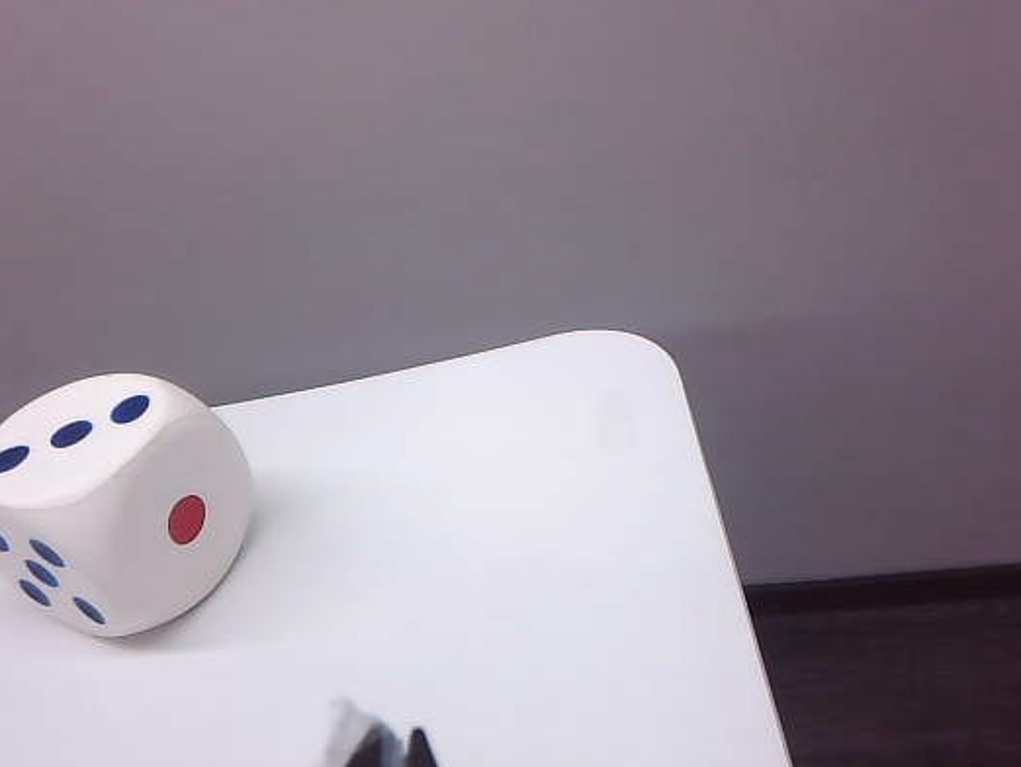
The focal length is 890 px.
- More than 46 millimetres wide: is that true of the dice?
A: No
B: Yes
- B
- From the camera, how far is the dice?
A: 197 millimetres
B: 329 millimetres
- B
